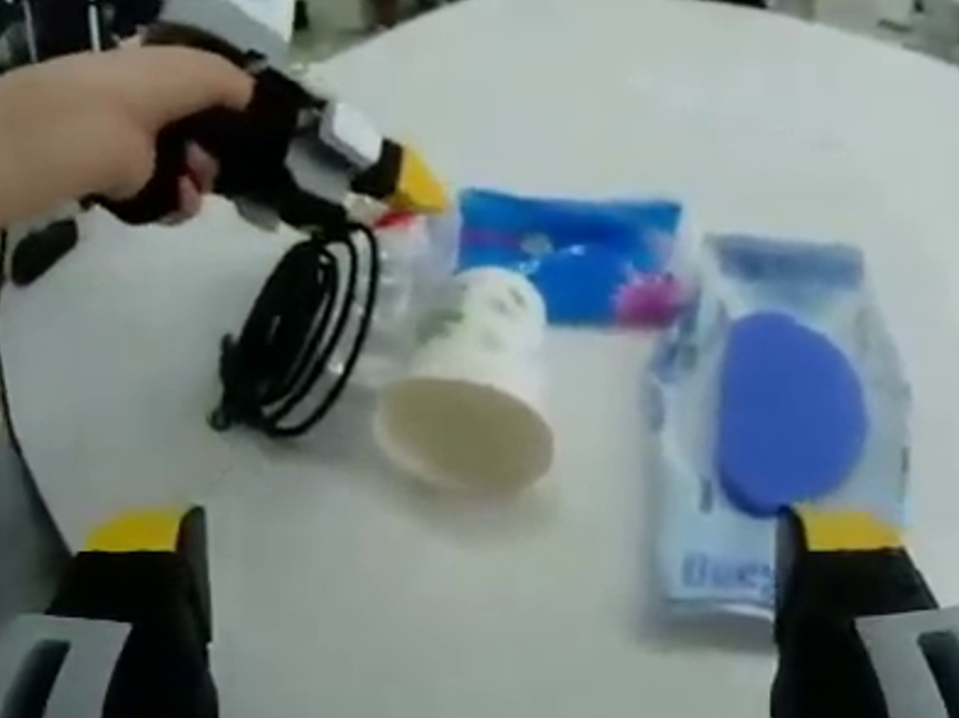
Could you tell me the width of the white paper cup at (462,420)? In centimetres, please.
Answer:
roughly 5.4 centimetres
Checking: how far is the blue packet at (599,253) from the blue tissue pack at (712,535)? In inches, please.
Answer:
Around 6.5 inches.
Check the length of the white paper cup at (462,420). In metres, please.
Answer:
It comes to about 0.090 metres.
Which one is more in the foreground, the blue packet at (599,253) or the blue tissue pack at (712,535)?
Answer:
The blue tissue pack.
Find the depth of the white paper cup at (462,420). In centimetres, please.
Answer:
18.1 centimetres or so.
